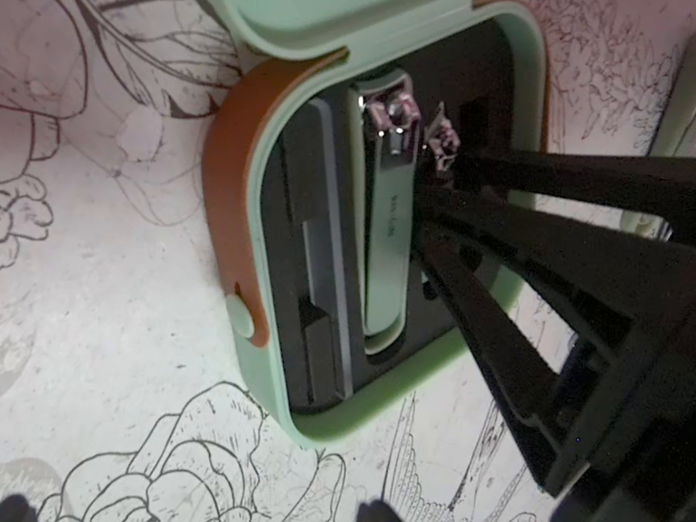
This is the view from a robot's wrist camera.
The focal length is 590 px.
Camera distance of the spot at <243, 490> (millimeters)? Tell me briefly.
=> The spot at <243, 490> appears at a camera distance of 197 millimeters.
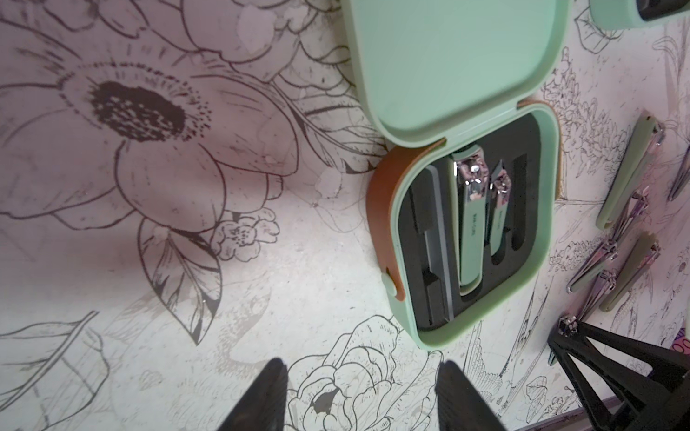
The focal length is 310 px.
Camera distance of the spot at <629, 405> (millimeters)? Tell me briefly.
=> The spot at <629, 405> appears at a camera distance of 219 millimeters.
